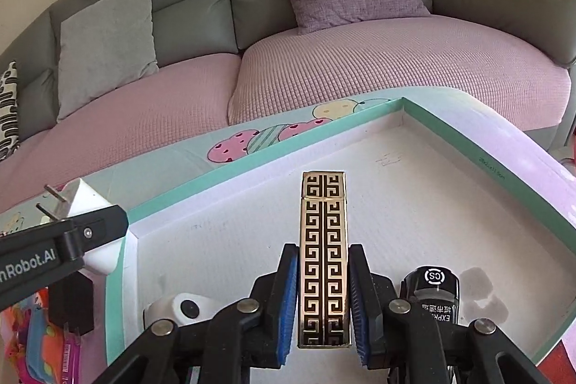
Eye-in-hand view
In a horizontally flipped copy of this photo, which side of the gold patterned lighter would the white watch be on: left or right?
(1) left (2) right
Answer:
2
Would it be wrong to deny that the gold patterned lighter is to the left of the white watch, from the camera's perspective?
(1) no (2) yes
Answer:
1
